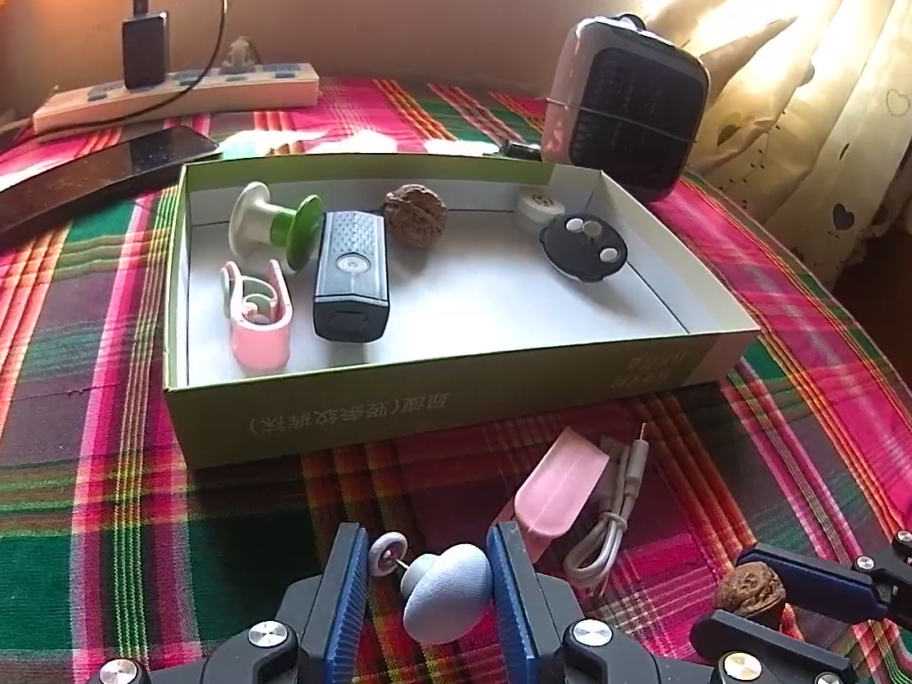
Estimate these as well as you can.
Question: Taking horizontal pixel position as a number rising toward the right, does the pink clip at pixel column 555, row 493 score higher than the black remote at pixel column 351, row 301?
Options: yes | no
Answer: yes

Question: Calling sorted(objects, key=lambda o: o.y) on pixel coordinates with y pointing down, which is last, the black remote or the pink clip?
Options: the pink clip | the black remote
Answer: the pink clip

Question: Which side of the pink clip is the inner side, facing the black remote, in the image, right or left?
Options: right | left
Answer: left

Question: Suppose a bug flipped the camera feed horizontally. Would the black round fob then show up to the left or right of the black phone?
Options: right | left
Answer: left

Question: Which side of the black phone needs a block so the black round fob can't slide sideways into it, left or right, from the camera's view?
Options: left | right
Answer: right

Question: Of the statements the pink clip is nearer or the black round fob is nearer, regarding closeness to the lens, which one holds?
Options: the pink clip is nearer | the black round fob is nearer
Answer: the pink clip is nearer

